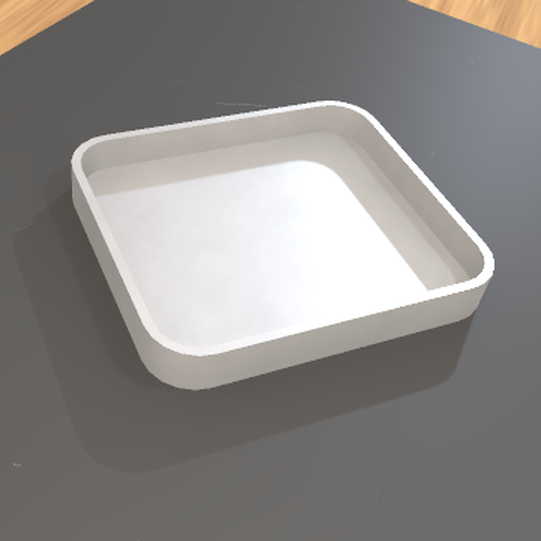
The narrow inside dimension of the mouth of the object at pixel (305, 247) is 145 millimetres.
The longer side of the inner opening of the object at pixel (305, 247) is 166 millimetres.
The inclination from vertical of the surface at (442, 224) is 0 degrees.
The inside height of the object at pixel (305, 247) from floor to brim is 18 millimetres.
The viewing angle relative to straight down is 46 degrees.
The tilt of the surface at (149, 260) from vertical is 90 degrees.
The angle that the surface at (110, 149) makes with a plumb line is 0 degrees.
